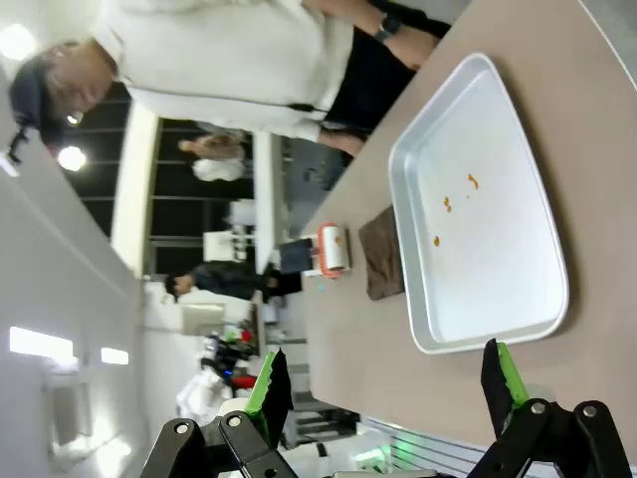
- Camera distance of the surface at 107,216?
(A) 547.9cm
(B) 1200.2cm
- (A) 547.9cm
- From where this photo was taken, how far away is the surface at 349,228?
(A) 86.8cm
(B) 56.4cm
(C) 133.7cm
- (A) 86.8cm
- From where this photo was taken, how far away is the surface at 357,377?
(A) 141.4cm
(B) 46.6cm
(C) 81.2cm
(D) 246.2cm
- (C) 81.2cm
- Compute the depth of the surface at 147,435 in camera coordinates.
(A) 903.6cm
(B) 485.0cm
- (B) 485.0cm
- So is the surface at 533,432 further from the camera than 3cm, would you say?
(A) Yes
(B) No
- (A) Yes
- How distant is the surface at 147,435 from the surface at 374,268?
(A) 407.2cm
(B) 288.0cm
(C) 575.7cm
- (C) 575.7cm
